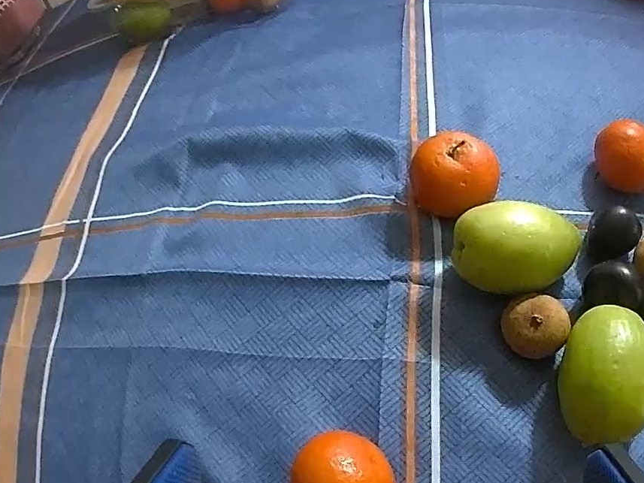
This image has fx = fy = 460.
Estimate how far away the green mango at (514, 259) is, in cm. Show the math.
Real size ≈ 3.6 cm
Endpoints: (510, 293), (521, 202)
Size in the image = sqrt((521 - 510)^2 + (293 - 202)^2) = 92 px
Distance from the camera = focal length * real size / size in the image = 460 * 3.6 / 92 = 18.0 cm
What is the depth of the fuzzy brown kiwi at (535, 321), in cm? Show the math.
Real size ≈ 2.4 cm
Endpoints: (535, 294), (535, 358)
Size in the image = 358 - 294 = 64 px
Distance from the camera = focal length * real size / size in the image = 460 * 2.4 / 64 = 17.2 cm
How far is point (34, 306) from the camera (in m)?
0.215
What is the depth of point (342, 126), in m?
0.235
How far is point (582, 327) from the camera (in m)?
0.157
